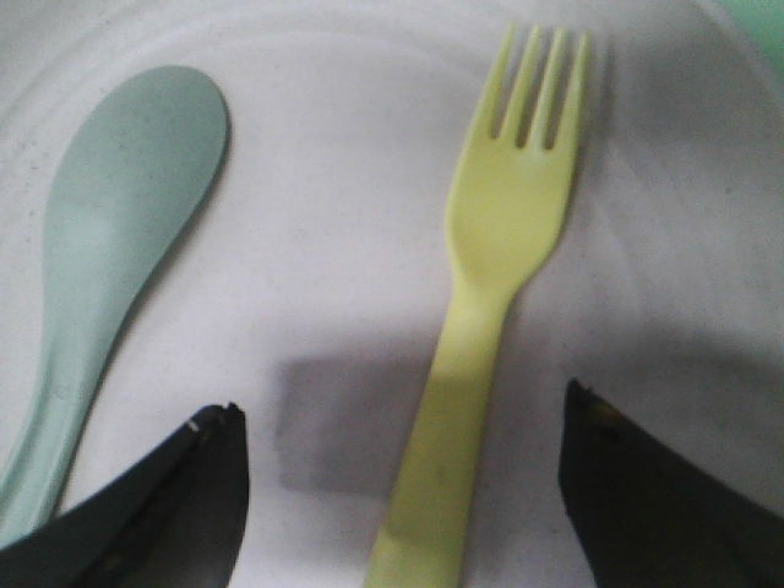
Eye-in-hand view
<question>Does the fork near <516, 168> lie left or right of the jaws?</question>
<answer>right</answer>
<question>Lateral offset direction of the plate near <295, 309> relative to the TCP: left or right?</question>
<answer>left</answer>
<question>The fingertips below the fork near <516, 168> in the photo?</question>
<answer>yes</answer>
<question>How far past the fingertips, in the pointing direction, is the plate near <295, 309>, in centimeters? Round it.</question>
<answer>4</answer>
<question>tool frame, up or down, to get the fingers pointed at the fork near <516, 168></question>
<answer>up</answer>
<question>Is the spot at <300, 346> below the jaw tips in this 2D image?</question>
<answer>no</answer>
